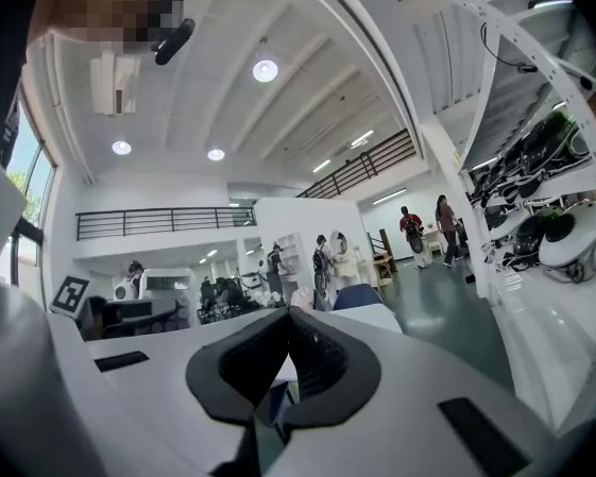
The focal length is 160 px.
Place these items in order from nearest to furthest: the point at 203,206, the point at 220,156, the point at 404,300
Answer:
1. the point at 404,300
2. the point at 220,156
3. the point at 203,206

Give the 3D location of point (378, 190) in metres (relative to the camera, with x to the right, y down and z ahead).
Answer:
(2.375, -1.374, 4.358)

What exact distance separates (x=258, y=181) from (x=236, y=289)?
469.1 cm

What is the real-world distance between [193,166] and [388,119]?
8512mm

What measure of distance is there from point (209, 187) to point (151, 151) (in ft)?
8.85

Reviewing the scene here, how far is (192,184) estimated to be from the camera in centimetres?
491.7

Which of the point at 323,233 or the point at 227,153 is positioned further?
the point at 227,153

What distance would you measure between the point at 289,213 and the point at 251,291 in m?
2.59

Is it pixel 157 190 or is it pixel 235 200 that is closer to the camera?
pixel 157 190

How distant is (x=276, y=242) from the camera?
503.1 centimetres

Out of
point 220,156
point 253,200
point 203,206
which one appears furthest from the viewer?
point 253,200

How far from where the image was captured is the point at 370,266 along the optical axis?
3248 millimetres

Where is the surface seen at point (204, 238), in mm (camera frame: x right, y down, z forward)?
(-2948, 23, 4619)

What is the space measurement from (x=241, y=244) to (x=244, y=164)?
3669mm

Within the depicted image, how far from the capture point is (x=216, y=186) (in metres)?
5.49

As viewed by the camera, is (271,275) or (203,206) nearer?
(271,275)

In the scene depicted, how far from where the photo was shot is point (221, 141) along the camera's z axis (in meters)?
5.34

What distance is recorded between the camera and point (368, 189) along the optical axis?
4576 millimetres

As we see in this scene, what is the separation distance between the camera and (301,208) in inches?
175.13

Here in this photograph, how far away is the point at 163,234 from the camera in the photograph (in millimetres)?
3866

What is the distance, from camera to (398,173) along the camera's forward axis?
3879mm

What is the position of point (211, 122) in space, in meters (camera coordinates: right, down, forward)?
(-2.786, -3.791, 4.113)

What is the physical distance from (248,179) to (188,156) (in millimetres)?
2587
